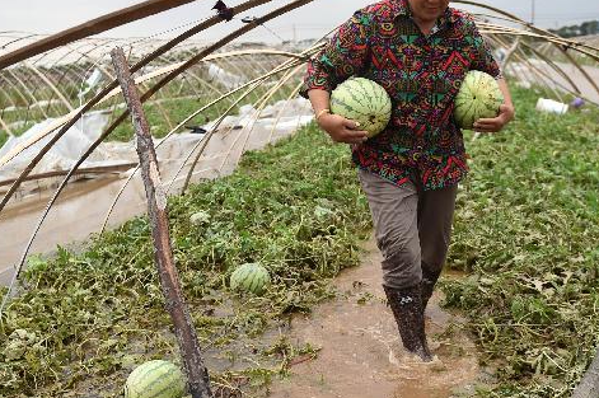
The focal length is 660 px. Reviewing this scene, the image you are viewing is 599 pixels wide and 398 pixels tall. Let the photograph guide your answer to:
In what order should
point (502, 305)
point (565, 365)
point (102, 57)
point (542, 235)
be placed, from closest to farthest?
1. point (565, 365)
2. point (502, 305)
3. point (542, 235)
4. point (102, 57)

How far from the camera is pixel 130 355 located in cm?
413

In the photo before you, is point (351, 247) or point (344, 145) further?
point (344, 145)

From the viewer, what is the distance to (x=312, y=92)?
3684 millimetres

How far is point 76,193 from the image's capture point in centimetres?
1045

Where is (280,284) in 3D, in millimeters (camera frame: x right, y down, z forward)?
(-153, 685, 5217)

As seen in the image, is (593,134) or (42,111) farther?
(42,111)

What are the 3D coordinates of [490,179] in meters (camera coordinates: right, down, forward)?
(2.24, -0.22, 7.79)

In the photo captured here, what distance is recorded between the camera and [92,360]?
13.4 feet

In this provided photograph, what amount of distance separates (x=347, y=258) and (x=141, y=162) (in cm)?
284

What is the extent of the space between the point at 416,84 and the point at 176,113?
51.9 feet

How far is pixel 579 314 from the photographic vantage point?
413cm

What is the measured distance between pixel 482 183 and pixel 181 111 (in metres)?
13.1

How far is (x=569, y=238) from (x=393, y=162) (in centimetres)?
253

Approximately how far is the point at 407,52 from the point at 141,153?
1.56 m

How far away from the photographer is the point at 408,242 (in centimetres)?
374

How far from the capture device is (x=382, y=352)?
4.16 metres

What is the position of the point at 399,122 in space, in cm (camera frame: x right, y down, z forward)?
(57, -43, 375)

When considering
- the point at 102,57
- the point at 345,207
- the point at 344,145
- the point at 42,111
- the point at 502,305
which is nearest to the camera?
the point at 502,305

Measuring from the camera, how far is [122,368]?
13.2 feet

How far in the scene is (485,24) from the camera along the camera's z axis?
26.3 ft

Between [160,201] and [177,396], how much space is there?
1159 millimetres

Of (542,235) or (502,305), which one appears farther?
(542,235)
